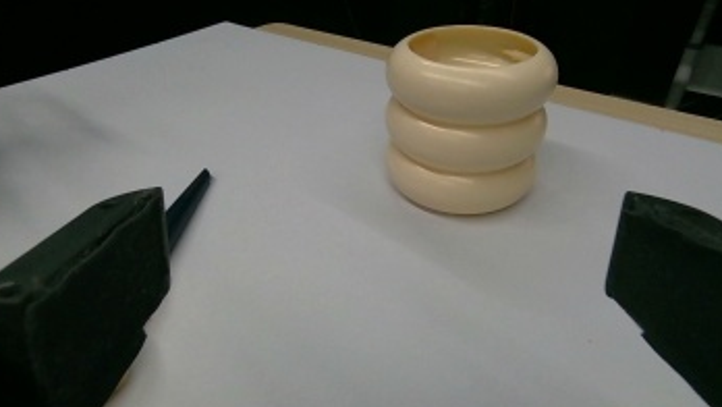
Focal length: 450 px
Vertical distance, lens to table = 7 inches
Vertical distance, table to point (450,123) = 3 inches
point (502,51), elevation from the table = 3 inches
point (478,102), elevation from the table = 3 inches
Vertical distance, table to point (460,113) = 3 inches
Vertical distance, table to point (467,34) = 4 inches
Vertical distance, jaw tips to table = 5 inches
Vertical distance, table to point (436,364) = 0 inches
